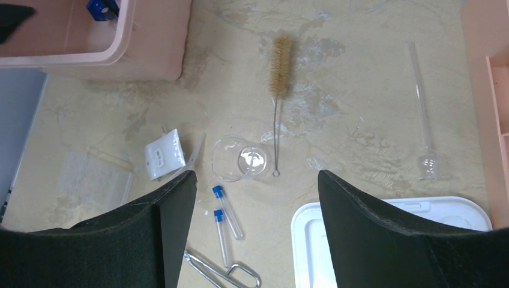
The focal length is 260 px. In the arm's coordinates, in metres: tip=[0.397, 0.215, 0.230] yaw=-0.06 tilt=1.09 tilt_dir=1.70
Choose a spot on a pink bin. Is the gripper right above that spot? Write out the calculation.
Pink bin: at (133, 55)
Where the gripper would land: (314, 183)
Offset right in the picture ≈ -0.202 m
Offset up in the picture ≈ 0.160 m
Picture right, in the arm's axes = (cos(yaw), sin(yaw)) = (cos(-0.06), sin(-0.06)) = (0.998, -0.060)
Picture up, in the arm's axes = (-sin(yaw), cos(yaw)) = (0.060, 0.998)
Move = offset right × picture right + offset up × picture up = -0.202 × (0.998, -0.060) + 0.160 × (0.060, 0.998) = (-0.192, 0.172) m
New position = tip + move = (0.397, 0.215) + (-0.192, 0.172) = (0.205, 0.387) m
Distance to move = √((-0.192)² + 0.172²) = 0.258 m
Lined up (within 0.02 m)? 0.258 ≥ 0.02, so no
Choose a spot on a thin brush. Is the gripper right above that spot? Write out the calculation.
Thin brush: at (281, 45)
Where the gripper would land: (314, 183)
Offset right in the picture ≈ -0.033 m
Offset up in the picture ≈ 0.189 m
Picture right, in the arm's axes = (cos(yaw), sin(yaw)) = (cos(-0.06), sin(-0.06)) = (0.998, -0.060)
Picture up, in the arm's axes = (-sin(yaw), cos(yaw)) = (0.060, 0.998)
Move = offset right × picture right + offset up × picture up = -0.033 × (0.998, -0.060) + 0.189 × (0.060, 0.998) = (-0.022, 0.191) m
New position = tip + move = (0.397, 0.215) + (-0.022, 0.191) = (0.375, 0.406) m
Distance to move = √((-0.022)² + 0.191²) = 0.192 m
Lined up (within 0.02 m)? 0.192 ≥ 0.02, so no
